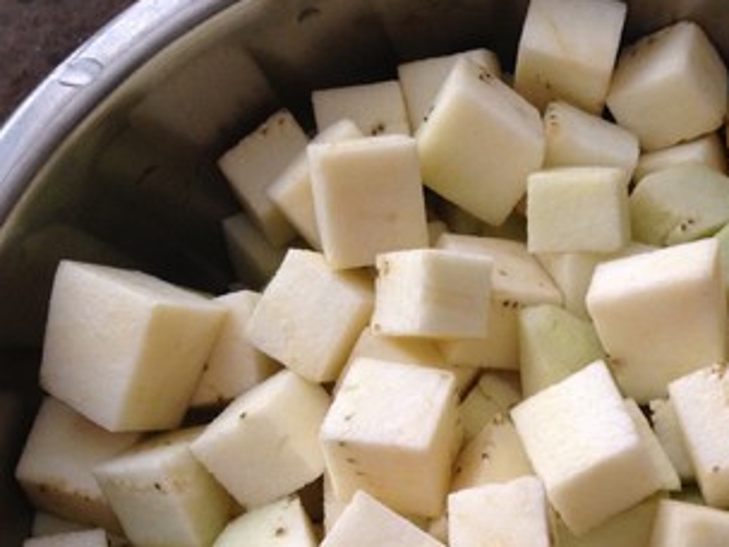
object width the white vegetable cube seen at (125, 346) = 2.6 cm
